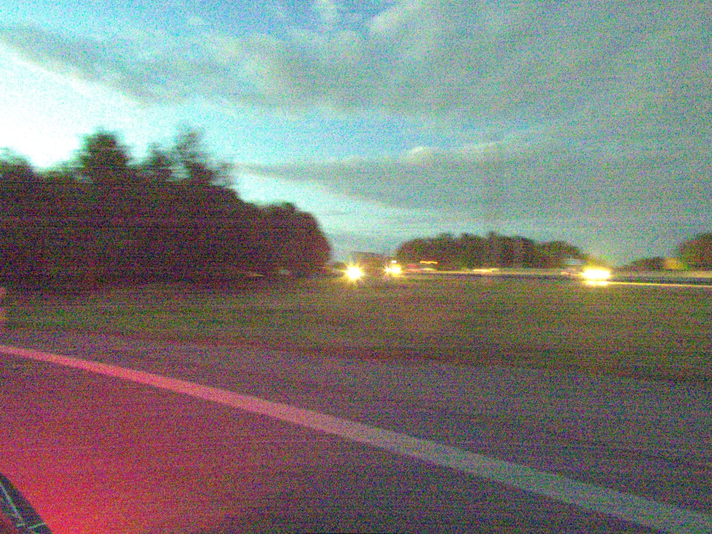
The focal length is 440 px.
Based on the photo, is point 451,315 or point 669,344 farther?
point 451,315

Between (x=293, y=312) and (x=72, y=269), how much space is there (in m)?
10.4

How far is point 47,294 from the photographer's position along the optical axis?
17546 mm

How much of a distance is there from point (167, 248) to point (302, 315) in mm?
10131

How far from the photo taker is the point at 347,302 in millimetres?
15928

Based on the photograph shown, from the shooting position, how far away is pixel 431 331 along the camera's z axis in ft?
28.1

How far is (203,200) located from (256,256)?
5594mm

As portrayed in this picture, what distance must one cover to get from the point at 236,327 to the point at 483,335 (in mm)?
5395

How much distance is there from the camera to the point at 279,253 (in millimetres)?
31120

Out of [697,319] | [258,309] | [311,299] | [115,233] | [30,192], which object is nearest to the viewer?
[697,319]

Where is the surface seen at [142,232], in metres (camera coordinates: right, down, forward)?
(-10.11, -1.61, 20.97)

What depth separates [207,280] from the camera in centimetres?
2166

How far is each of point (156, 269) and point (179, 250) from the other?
1.28 meters

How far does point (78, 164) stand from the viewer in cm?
2306

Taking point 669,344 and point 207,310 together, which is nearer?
point 669,344

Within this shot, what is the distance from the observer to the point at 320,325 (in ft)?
35.4

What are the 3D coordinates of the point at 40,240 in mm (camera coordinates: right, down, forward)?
(-13900, -1145, 19469)

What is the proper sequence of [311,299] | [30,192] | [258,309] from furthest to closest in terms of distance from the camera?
1. [30,192]
2. [311,299]
3. [258,309]

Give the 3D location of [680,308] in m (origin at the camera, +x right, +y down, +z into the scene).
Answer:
(8.46, 1.05, 11.65)

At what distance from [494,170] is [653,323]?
2201 centimetres

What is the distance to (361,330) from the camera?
381 inches

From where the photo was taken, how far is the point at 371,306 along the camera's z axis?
580 inches

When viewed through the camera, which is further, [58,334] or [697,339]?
[58,334]
